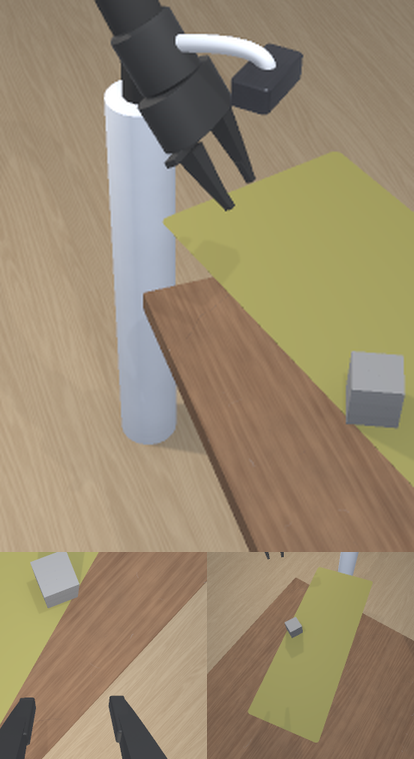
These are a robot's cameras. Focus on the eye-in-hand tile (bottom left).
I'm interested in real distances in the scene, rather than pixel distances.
- line length pixel (x=132, y=717) to pixel (x=162, y=587): 0.297 m.
- spatial distance pixel (x=39, y=643) to the block @ (x=55, y=578): 0.095 m.
- depth of the block @ (x=55, y=578): 0.272 m.
- lens-to-pixel (x=132, y=717) distance: 0.090 m.
- distance camera to pixel (x=115, y=632): 0.330 m.
